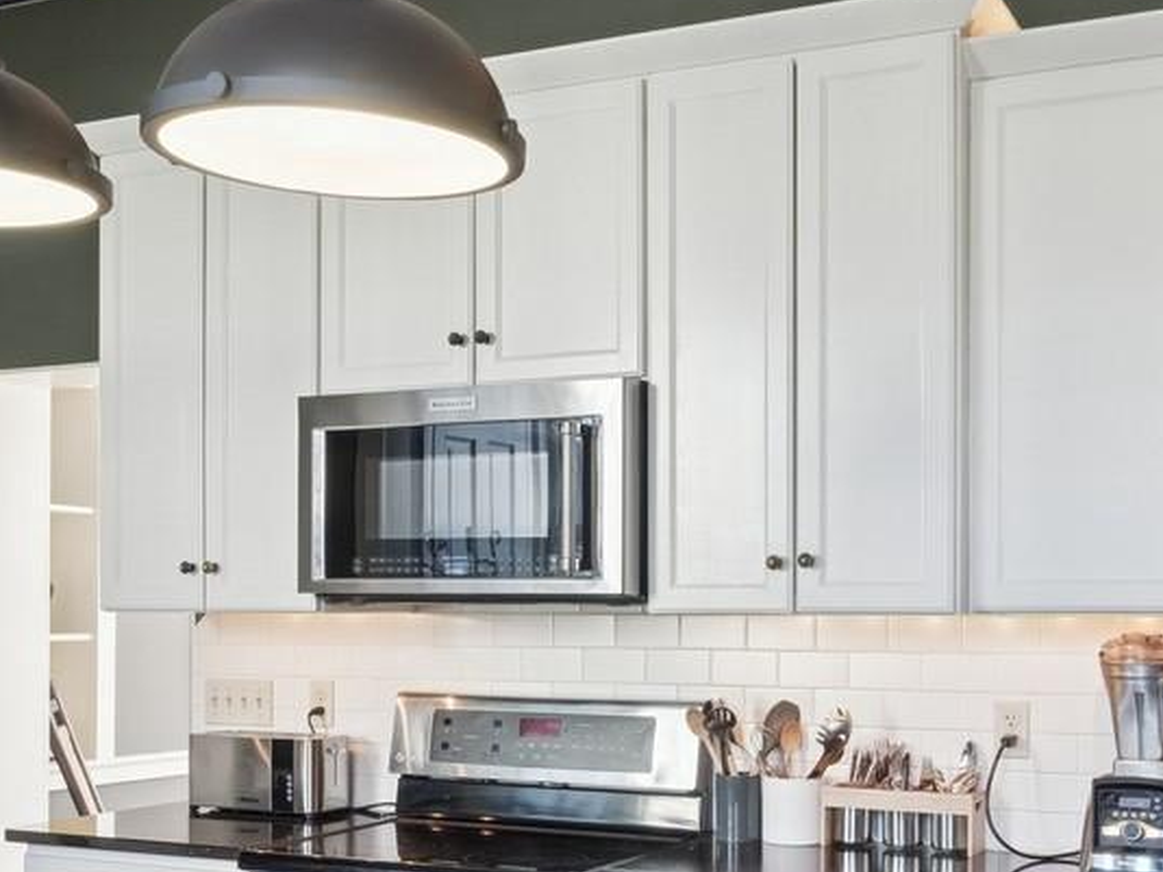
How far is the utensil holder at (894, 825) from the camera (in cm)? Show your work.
Edges: (824, 818), (984, 829)
Real span ≈ 32.0 cm
Span in pixels = √((984 - 824)² + (829 - 818)²) = 160 px
Focal length ≈ 1640 px
Distance from the camera = focal length × real span / span in pixels = 1640 × 32.0 / 160 = 328.0 cm
